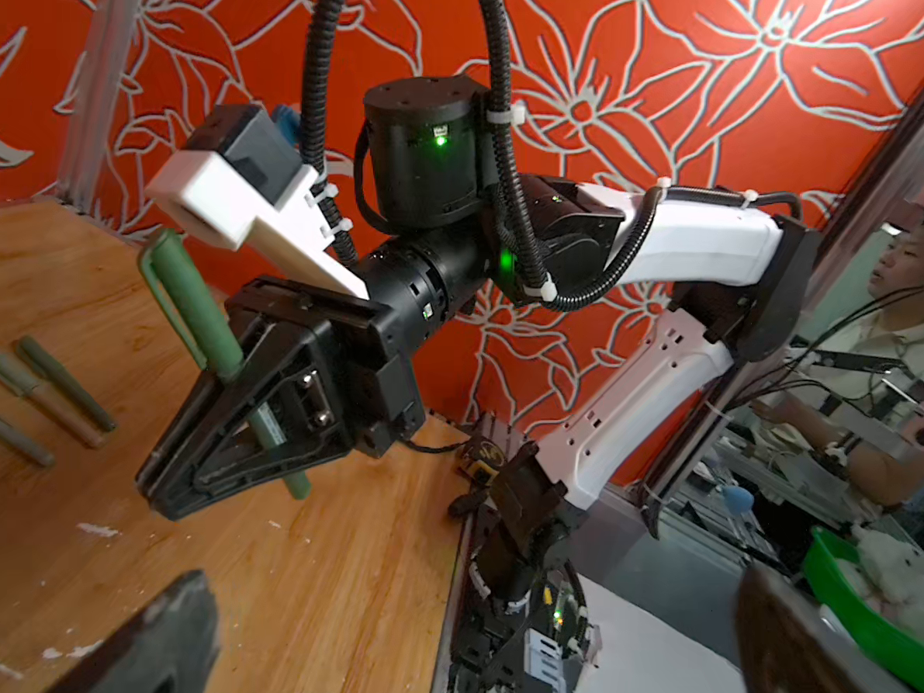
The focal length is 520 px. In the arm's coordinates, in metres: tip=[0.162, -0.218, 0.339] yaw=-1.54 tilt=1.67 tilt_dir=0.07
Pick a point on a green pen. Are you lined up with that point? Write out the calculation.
Green pen: pixel (270, 434)
Spot straight below the gripper: below the picture
Error right in the picture ≈ -0.053 m
Error up in the picture ≈ 0.118 m
Picture right, in the arm's axes = (cos(yaw), sin(yaw)) = (cos(-1.54), sin(-1.54)) = (0.031, -1.000)
Picture up, in the arm's axes = (-sin(yaw), cos(yaw)) = (1.000, 0.031)
Move = error right × picture right + error up × picture up = -0.053 × (0.031, -1.000) + 0.118 × (1.000, 0.031) = (0.116, 0.057) m
New position = tip + move = (0.162, -0.218) + (0.116, 0.057) = (0.278, -0.161) m
Length of the move = √(0.116² + 0.057²) = 0.129 m
Lined up (within 0.02 m)? 0.129 ≥ 0.02, so no
